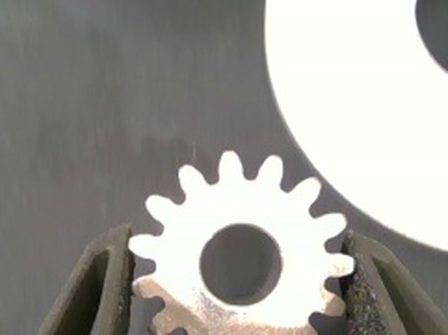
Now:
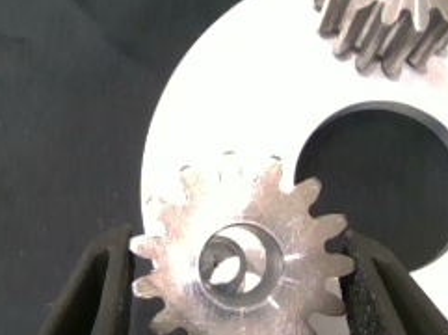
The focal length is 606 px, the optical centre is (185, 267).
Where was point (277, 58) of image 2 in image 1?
out of view
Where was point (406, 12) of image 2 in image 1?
out of view
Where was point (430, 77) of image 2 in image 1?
out of view
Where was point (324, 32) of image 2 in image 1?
out of view
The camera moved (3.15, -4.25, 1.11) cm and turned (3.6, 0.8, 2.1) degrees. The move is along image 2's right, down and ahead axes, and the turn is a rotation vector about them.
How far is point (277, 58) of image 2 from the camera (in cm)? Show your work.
Same point in image 1: out of view, so can't triangulate
Depth by eye ≈ 17.6 cm
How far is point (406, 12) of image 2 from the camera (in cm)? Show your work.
Same point in image 1: out of view, so can't triangulate
Depth by eye ≈ 15.1 cm
